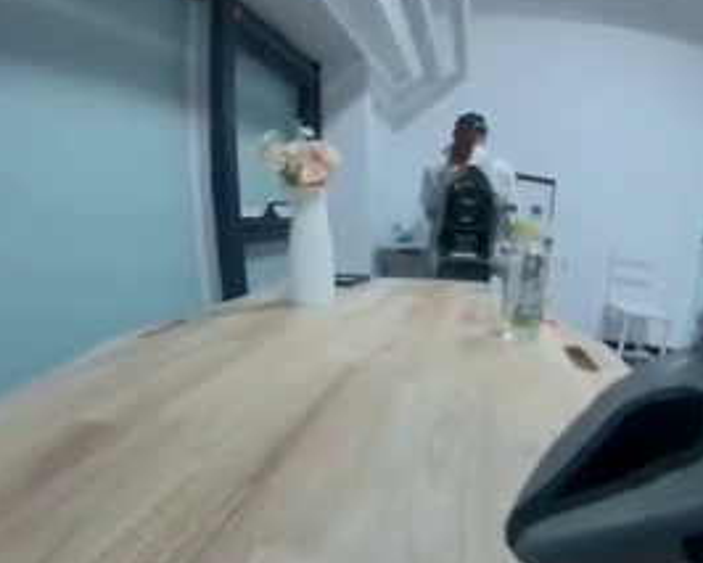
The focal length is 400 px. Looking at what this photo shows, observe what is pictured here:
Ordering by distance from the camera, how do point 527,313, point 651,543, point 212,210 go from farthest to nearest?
point 212,210, point 527,313, point 651,543

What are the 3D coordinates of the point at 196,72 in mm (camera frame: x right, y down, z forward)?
(-505, -719, 1331)

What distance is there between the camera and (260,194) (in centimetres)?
182.1

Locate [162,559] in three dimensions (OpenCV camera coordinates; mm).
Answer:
(-109, 144, 172)

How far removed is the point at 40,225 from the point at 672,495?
108.2 cm

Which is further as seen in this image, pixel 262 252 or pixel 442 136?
pixel 442 136

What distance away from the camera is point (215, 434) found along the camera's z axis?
0.313 m

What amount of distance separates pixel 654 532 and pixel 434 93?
3.439 metres

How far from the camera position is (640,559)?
0.085 m

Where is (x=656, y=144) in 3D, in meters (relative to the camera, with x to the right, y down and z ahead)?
(2.315, -1.238, 2.778)

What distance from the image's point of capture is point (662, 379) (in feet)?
0.457

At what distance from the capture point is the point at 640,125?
109.97 inches

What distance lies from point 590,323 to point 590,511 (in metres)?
3.438

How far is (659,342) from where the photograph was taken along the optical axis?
277.7cm

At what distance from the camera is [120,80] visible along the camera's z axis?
1.028 meters

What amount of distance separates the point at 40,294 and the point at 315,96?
179.6 centimetres

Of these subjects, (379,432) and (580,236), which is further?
(580,236)

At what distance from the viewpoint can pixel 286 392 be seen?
0.397m

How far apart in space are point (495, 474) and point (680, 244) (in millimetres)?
3619

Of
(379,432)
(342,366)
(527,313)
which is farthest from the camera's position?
(527,313)

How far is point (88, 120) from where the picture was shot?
0.934 m

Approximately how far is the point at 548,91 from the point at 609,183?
836 millimetres

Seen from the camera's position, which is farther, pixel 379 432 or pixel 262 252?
pixel 262 252
